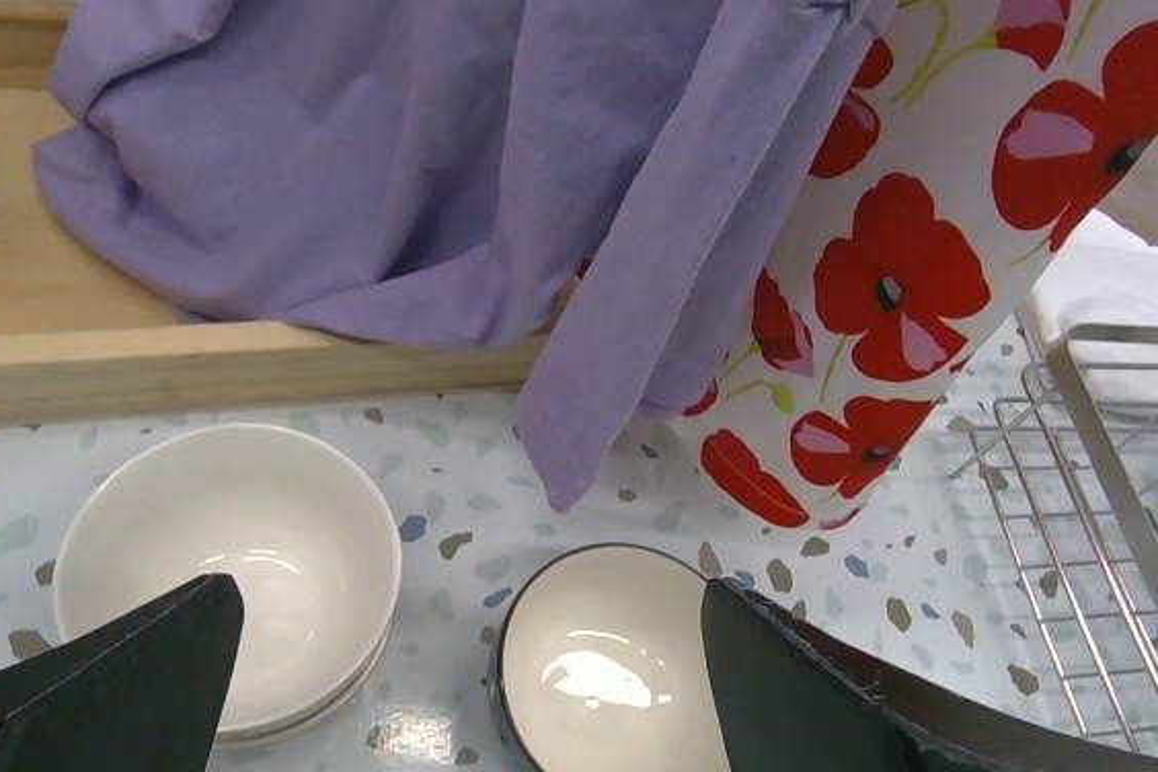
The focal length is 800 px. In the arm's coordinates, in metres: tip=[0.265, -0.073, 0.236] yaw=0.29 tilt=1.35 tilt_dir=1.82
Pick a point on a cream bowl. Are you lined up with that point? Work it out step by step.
Cream bowl: pixel (235, 553)
Where the gripper would land, going straight down: (385, 770)
Error right in the picture ≈ -0.071 m
Error up in the picture ≈ 0.077 m
Picture right, in the arm's axes = (cos(yaw), sin(yaw)) = (cos(0.29), sin(0.29)) = (0.958, 0.286)
Picture up, in the arm's axes = (-sin(yaw), cos(yaw)) = (-0.286, 0.958)
Move = error right × picture right + error up × picture up = -0.071 × (0.958, 0.286) + 0.077 × (-0.286, 0.958) = (-0.090, 0.053) m
Goal = tip + move = (0.265, -0.073) + (-0.090, 0.053) = (0.175, -0.020) m
Length of the move = √((-0.090)² + 0.053²) = 0.104 m
Lined up (within 0.02 m)? 0.104 ≥ 0.02, so no
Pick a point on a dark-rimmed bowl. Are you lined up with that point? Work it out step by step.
Dark-rimmed bowl: pixel (614, 676)
Where the gripper would land, going straight down: (385, 770)
Error right in the picture ≈ 0.105 m
Error up in the picture ≈ 0.046 m
Picture right, in the arm's axes = (cos(yaw), sin(yaw)) = (cos(0.29), sin(0.29)) = (0.958, 0.286)
Picture up, in the arm's axes = (-sin(yaw), cos(yaw)) = (-0.286, 0.958)
Move = error right × picture right + error up × picture up = 0.105 × (0.958, 0.286) + 0.046 × (-0.286, 0.958) = (0.087, 0.074) m
Goal = tip + move = (0.265, -0.073) + (0.087, 0.074) = (0.352, 0.001) m
Length of the move = √(0.087² + 0.074²) = 0.114 m
Lined up (within 0.02 m)? 0.114 ≥ 0.02, so no
